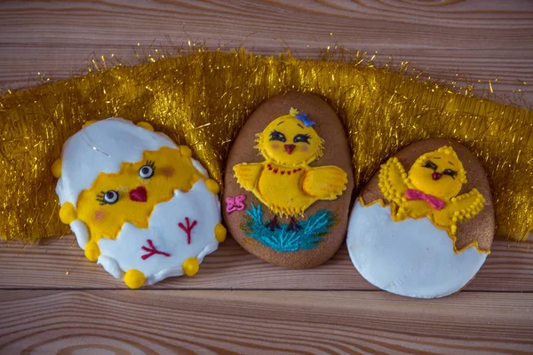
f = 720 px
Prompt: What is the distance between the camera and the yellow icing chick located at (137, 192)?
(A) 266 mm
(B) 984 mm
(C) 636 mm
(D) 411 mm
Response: D

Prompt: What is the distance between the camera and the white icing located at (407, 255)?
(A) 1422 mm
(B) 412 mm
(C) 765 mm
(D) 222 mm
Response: B

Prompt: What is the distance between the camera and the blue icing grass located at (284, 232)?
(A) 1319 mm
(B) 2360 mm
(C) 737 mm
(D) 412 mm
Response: D

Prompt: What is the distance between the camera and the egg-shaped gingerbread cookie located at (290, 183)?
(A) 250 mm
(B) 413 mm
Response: B

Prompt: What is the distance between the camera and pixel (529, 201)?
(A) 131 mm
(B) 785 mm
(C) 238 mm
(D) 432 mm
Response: D

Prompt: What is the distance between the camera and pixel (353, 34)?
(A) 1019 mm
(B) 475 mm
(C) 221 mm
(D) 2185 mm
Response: B

